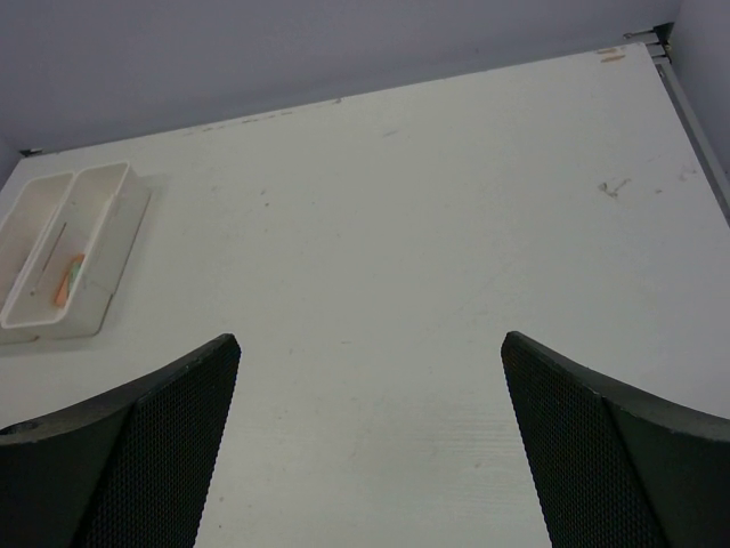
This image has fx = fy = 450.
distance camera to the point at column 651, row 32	64 centimetres
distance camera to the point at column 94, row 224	69 centimetres
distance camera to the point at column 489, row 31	65 centimetres
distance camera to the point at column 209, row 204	66 centimetres
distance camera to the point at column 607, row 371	41 centimetres
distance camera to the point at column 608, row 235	48 centimetres
